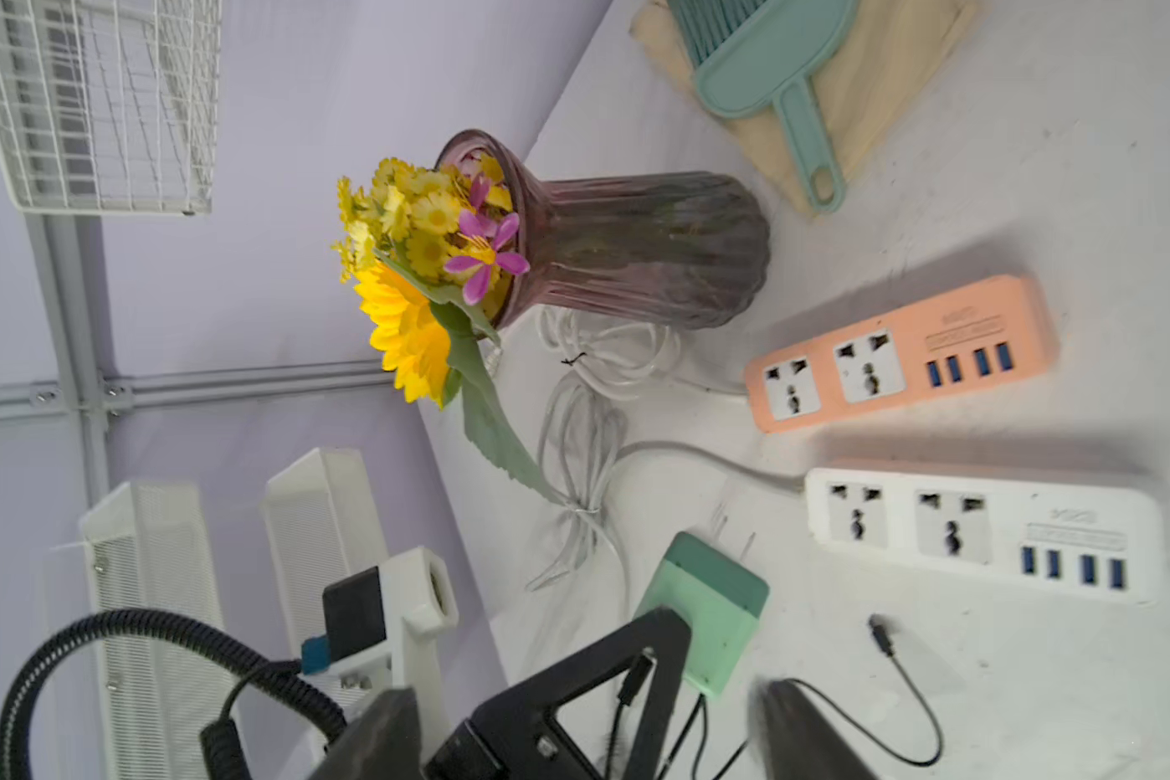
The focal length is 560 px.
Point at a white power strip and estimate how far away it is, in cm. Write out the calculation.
Position in the image: (1040, 530)
Edge pixels: (976, 575), (994, 470)
Apparent size = √((994 − 976)² + (575 − 470)²) = 107 px
Real size ≈ 5.2 cm
Depth = focal length × real size / apparent size = 560 × 5.2 / 107 = 27.2 cm
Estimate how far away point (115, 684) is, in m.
0.556
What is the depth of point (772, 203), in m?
0.392
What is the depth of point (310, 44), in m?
0.449
